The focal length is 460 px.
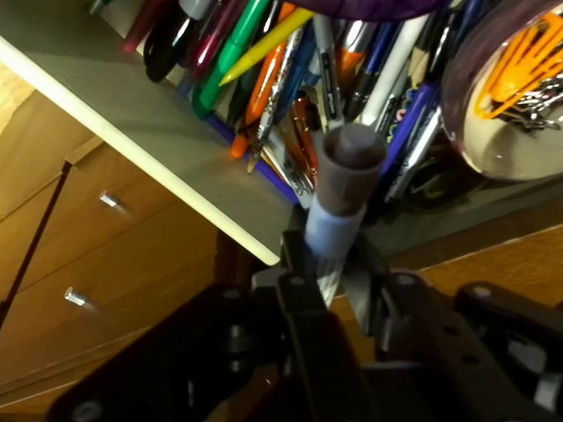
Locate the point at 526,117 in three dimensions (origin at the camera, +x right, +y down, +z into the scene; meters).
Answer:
(0.133, -0.051, 0.262)

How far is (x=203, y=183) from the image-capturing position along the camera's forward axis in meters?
0.277

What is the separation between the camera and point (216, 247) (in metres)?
0.322

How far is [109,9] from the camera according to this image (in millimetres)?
257

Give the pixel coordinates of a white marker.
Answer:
(334, 225)

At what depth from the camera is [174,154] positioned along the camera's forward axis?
0.267m

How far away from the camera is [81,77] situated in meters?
0.229

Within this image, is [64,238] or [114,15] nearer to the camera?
[114,15]

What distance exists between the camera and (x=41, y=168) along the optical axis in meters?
0.800

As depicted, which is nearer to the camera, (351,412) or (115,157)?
(351,412)

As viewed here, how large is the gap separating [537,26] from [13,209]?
0.814 meters

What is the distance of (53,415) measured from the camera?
76 mm

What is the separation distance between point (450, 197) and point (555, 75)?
11.2 centimetres

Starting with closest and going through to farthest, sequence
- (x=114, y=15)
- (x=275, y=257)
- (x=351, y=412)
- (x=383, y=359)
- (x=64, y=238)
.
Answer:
1. (x=351, y=412)
2. (x=383, y=359)
3. (x=114, y=15)
4. (x=275, y=257)
5. (x=64, y=238)

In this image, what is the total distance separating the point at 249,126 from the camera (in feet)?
0.979

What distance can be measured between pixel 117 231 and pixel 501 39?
0.361m

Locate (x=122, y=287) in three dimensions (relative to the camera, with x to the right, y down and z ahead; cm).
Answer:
(-13.4, 6.5, 37.5)
